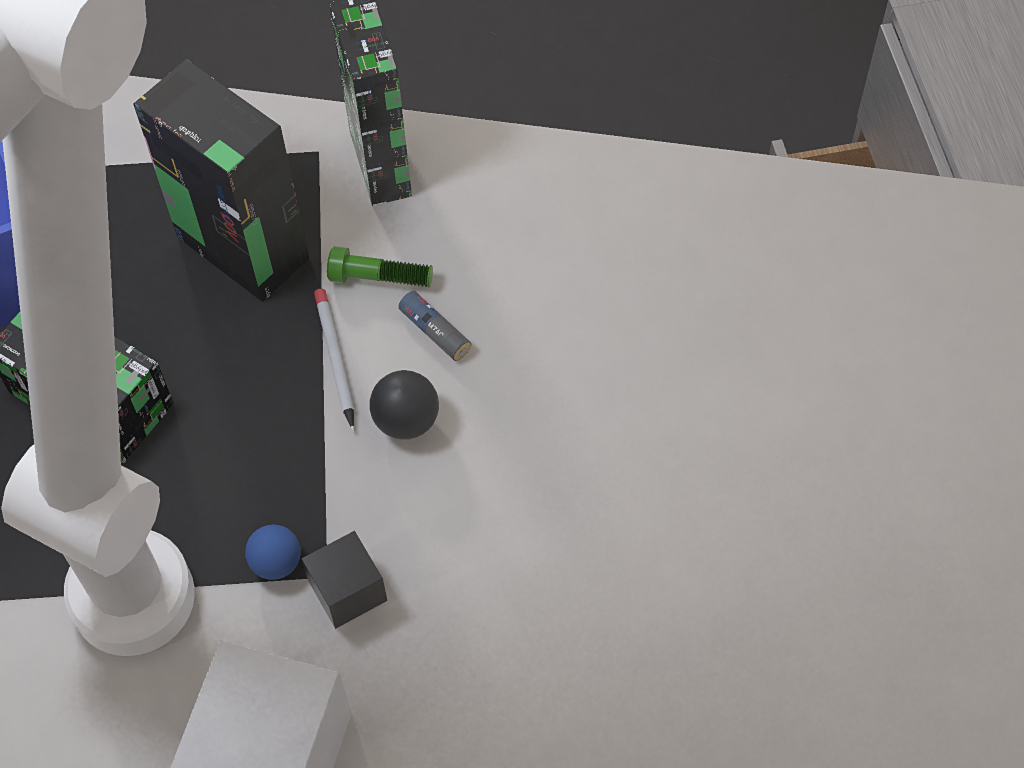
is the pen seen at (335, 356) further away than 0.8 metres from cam yes
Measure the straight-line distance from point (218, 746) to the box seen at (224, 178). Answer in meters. 0.43 metres
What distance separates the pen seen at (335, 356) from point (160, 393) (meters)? 0.15 metres
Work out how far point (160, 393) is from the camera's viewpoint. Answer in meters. 1.41 metres
